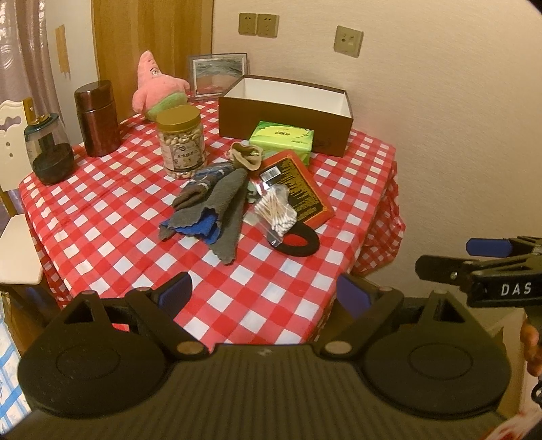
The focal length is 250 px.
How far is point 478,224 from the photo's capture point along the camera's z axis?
0.656 metres

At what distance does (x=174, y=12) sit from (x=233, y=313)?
936 mm

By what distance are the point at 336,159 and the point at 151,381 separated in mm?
646

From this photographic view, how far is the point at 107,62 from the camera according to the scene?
553 millimetres

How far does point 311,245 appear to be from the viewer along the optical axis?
41.5 cm

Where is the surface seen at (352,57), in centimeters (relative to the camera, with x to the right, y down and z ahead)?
(27.0, -48.4, 63.6)

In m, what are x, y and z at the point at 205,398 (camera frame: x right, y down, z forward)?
(-0.012, 0.038, 0.041)

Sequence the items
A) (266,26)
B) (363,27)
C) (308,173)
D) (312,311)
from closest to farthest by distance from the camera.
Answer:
(312,311) → (308,173) → (363,27) → (266,26)

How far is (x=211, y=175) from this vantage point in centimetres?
43.7

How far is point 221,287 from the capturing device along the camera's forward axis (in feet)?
1.170

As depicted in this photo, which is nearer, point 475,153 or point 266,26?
point 475,153

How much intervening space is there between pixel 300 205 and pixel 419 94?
53.2 cm

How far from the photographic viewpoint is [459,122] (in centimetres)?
54.9

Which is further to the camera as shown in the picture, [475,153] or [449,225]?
[449,225]

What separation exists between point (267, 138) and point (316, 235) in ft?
0.748

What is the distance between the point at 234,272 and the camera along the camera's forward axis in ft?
1.237

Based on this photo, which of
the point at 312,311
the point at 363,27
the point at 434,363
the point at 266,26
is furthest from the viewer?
the point at 266,26

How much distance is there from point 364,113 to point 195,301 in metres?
0.730

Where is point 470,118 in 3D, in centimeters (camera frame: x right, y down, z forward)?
(60.4, -28.2, 51.8)

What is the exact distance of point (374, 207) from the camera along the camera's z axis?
19.88 inches

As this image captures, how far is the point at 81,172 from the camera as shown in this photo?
0.518m

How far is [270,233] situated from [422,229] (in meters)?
0.711

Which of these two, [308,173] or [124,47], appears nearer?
[308,173]
